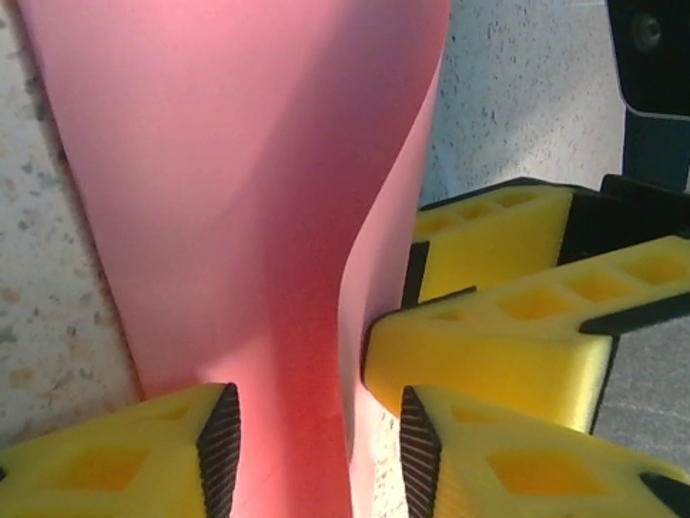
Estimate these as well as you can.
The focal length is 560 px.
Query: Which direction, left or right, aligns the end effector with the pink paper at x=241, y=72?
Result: Left.
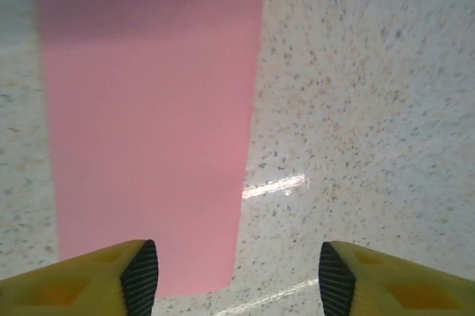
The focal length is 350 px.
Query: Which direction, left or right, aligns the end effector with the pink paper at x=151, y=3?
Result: Left.
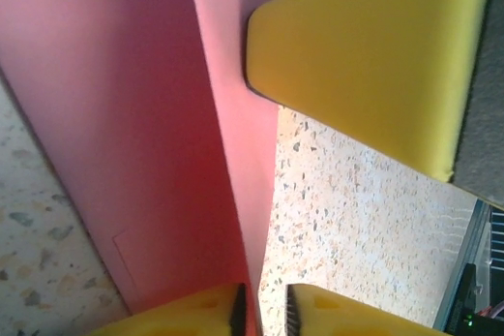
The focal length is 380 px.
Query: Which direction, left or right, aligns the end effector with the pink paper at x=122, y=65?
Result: Left.
